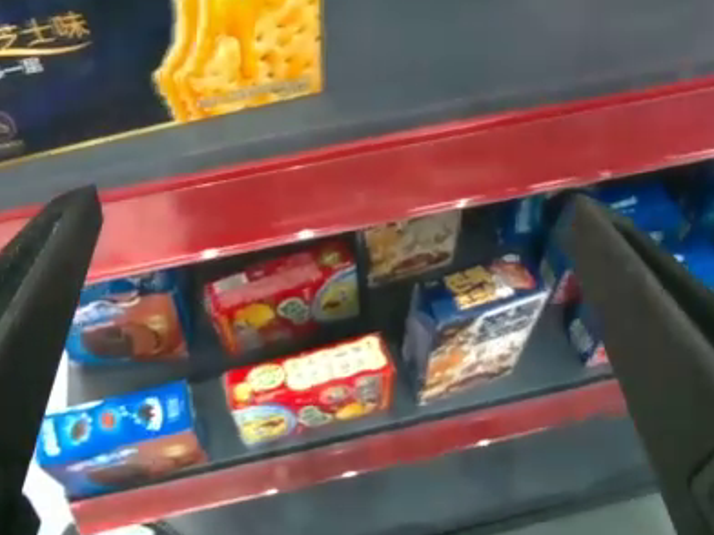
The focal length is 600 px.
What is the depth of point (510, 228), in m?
0.657
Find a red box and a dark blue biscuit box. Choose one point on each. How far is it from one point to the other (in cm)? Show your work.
Red box: at (303, 392), depth ≈ 52.4 cm
Dark blue biscuit box: at (115, 441), depth ≈ 50.1 cm
Offset across the image ≈ 16.4 cm
Depth offset = 52.4 - 50.1 = 2.3 cm
Total distance = √(offset across the image² + depth offset²) = √(16.4² + 2.3²) = 16.6 cm
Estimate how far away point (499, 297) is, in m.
0.481
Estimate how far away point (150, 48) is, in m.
0.230
